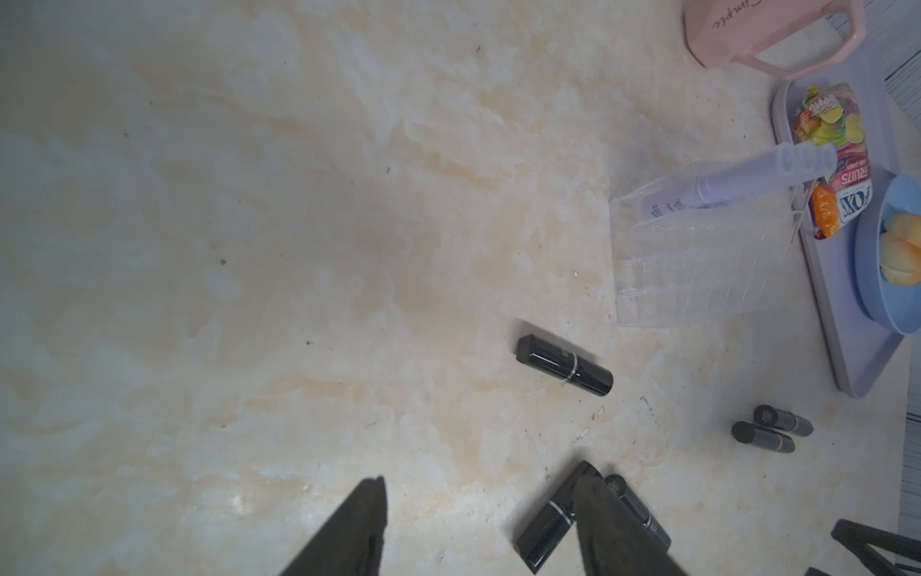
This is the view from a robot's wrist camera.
How much approach distance remains between the fingertips and the black lipstick at (542, 354)?
0.111 meters
Required end-effector translation to the pink mug at (730, 29)?
0.206 meters right, 0.156 meters up and 0.259 meters forward
so is the black lipstick at (542, 354) left of the tool tip or what
True or false?
false
